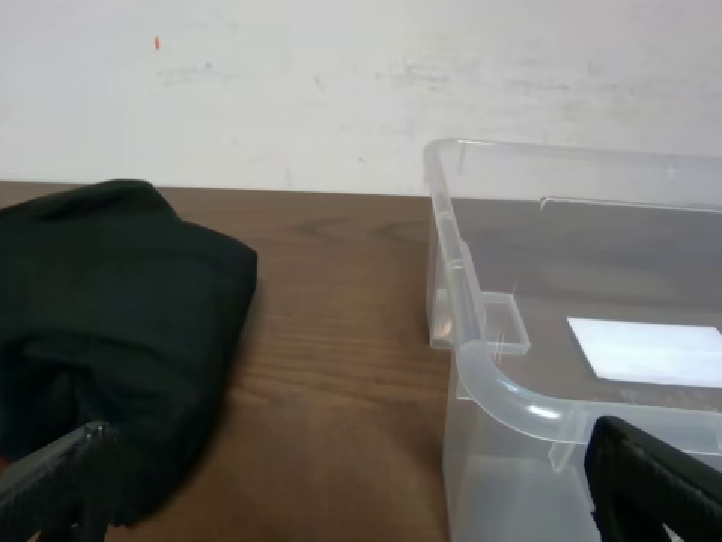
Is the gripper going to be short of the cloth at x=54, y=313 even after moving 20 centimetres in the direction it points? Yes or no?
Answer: No
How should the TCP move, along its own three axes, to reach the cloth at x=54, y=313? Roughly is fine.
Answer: The gripper should go 16 centimetres left, 7 centimetres down and 16 centimetres forward.
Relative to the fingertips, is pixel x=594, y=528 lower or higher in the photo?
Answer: Pixel x=594, y=528 is lower in the photo.
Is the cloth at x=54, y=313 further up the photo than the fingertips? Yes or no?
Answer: Yes.
